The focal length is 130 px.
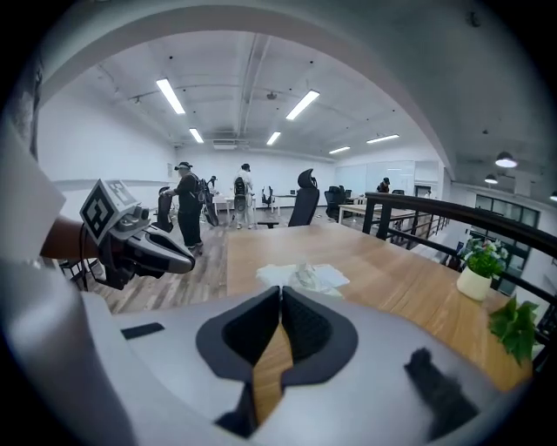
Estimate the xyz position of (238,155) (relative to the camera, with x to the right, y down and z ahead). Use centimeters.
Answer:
(-175.6, -277.1, 501.9)

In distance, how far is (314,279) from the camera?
10.95 inches

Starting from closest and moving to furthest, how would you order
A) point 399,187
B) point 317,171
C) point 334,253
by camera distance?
point 334,253 → point 399,187 → point 317,171

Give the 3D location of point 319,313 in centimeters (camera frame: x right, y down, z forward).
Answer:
(2.1, 4.9, 6.0)

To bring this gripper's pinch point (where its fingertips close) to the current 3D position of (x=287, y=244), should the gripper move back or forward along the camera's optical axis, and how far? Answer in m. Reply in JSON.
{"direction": "forward", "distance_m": 0.508}

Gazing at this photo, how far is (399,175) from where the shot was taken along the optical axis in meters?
3.610

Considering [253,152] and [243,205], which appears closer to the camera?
[243,205]

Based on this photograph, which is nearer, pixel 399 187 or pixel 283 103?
pixel 283 103

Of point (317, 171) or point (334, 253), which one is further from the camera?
point (317, 171)

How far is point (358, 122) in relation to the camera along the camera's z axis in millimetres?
3431

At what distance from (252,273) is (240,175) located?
10.455 feet

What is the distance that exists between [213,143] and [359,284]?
19.717 ft

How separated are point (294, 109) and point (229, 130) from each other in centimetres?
298.4

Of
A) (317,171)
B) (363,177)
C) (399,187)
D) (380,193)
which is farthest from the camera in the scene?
(317,171)

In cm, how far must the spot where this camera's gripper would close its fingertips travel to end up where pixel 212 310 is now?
5.7

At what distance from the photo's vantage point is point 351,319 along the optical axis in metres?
0.052

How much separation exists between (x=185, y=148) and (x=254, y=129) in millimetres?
3038

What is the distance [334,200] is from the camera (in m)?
3.336

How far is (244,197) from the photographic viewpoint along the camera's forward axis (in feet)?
10.464

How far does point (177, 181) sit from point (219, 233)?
3875 mm

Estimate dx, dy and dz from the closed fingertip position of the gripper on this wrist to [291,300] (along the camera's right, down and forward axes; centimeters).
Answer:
(1.5, 0.5, -1.8)

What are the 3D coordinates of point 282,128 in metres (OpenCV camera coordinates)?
(0.053, -3.474, 4.298)

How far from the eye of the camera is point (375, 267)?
398 millimetres

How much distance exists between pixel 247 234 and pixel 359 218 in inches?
198.29

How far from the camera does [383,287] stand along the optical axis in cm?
29.9

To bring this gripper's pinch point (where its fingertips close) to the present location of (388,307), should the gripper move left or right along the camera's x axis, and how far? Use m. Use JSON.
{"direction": "right", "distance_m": 0.267}

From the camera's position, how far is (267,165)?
17.552ft
